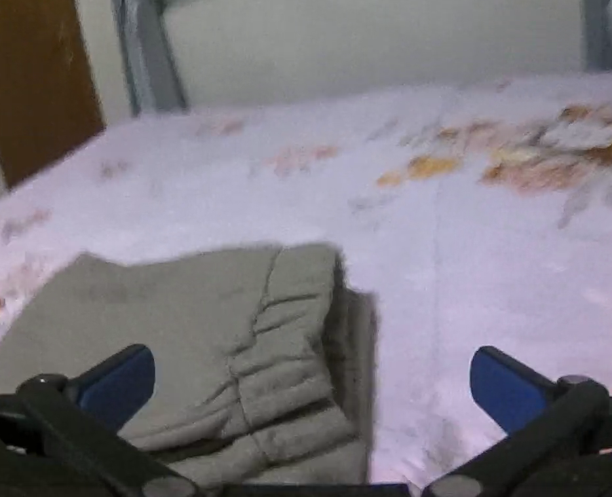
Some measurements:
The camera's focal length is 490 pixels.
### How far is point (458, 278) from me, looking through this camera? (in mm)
Approximately 376mm.

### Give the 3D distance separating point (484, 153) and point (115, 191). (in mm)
Approximately 604mm.

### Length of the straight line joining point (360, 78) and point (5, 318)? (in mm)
Approximately 1407mm.

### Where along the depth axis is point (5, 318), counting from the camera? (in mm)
Approximately 472mm.

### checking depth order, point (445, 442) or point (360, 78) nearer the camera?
Point (445, 442).

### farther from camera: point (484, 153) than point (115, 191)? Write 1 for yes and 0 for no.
0

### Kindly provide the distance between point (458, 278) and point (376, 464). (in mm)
Approximately 185mm.

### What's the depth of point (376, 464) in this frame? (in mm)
Approximately 237mm.

